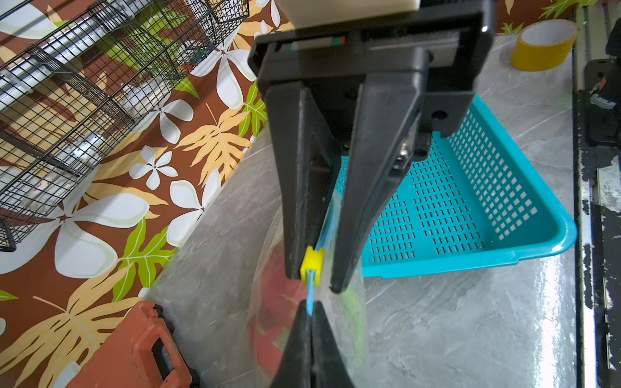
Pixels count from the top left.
Question: Point 122,289 is how far from the camera (m)?
Answer: 0.52 meters

Question: What's the extra depth of point 148,260 beyond point 365,56 (m)?
Answer: 0.47 meters

Question: Which has the lower depth value, point 427,300 or point 506,89?
Answer: Point 427,300

Question: Camera distance of point 554,33 (m)?
Answer: 0.45 meters

Question: Please report the distance between the lens and point 473,292. Give it in m.
Answer: 0.31 meters

